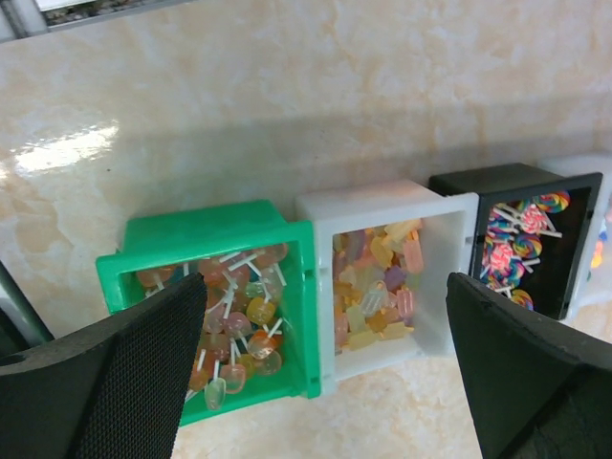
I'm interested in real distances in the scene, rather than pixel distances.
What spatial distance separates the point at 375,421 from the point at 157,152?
1.202 feet

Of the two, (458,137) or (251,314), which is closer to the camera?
(251,314)

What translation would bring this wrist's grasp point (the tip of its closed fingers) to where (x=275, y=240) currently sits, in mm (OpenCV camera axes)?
(-25, -13, 95)

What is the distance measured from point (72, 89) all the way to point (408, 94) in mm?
231

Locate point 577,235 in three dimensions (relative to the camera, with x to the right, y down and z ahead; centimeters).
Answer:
(22.8, 0.5, 33.4)

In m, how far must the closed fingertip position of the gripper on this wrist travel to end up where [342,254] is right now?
0.18

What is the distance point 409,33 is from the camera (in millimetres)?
300

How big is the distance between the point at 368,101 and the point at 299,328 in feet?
0.57

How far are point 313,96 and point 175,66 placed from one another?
94 mm

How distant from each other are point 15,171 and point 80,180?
0.04m

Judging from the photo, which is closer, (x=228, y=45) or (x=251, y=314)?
(x=228, y=45)

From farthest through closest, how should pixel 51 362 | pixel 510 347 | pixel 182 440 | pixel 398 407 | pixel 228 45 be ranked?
pixel 398 407 → pixel 182 440 → pixel 228 45 → pixel 510 347 → pixel 51 362

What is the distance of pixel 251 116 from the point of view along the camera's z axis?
11.40 inches

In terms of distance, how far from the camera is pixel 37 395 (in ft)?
0.21

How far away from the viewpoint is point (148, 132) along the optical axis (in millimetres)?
274

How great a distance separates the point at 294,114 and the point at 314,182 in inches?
2.14

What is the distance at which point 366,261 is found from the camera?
337 millimetres

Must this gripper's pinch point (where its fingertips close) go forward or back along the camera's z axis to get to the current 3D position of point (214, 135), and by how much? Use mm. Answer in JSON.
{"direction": "forward", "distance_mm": 138}

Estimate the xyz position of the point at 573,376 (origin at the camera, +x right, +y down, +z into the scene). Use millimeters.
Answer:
(48, 26, 71)

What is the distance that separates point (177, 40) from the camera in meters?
0.26

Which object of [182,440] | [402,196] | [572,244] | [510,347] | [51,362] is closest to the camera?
[51,362]

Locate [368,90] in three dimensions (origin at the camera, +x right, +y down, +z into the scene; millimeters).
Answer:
(47, -104, 307)

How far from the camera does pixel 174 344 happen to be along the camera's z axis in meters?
0.12

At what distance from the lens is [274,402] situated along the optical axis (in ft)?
1.31

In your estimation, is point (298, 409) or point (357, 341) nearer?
point (357, 341)

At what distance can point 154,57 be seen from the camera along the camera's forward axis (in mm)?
258

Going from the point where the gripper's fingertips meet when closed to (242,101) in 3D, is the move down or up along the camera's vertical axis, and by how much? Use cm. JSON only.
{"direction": "up", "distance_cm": 10.6}
